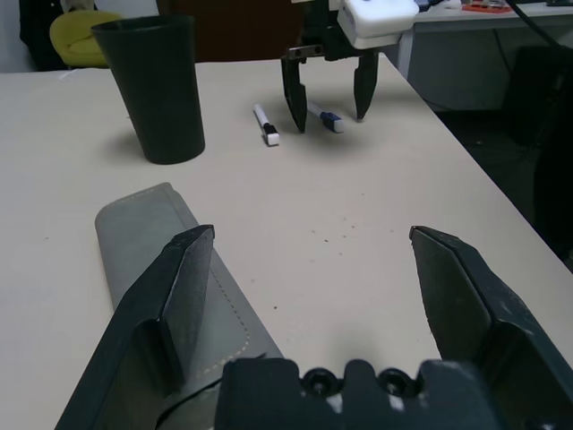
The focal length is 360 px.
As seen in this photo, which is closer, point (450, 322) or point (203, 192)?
point (450, 322)

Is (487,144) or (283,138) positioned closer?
(283,138)

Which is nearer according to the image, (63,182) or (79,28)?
(63,182)

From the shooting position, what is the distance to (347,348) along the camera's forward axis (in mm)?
170

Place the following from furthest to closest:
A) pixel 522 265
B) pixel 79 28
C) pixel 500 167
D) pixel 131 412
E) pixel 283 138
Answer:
pixel 500 167 > pixel 79 28 > pixel 283 138 > pixel 522 265 > pixel 131 412

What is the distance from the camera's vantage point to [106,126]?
0.428m

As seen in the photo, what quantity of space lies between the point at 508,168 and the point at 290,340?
6.144 ft

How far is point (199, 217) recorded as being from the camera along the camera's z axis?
266 millimetres

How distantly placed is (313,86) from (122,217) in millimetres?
368

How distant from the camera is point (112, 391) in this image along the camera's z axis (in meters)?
0.064

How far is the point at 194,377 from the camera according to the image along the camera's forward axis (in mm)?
134

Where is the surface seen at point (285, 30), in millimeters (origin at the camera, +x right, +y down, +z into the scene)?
(-6, -894, 1686)

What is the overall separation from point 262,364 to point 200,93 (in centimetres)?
50.7

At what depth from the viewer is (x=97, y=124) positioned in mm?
436

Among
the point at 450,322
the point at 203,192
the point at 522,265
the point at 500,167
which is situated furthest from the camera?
the point at 500,167

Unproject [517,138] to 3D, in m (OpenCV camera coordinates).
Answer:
(1.263, -0.428, 1.908)

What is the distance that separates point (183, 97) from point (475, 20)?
1225mm

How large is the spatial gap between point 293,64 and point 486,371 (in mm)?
317

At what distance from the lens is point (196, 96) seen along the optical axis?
33.1 centimetres

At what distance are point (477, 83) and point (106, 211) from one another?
2.262m

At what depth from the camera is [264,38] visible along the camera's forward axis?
1710 mm

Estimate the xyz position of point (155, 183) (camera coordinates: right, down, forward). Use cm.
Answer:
(-11.6, -3.0, 31.1)

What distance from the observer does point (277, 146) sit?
35.7 centimetres
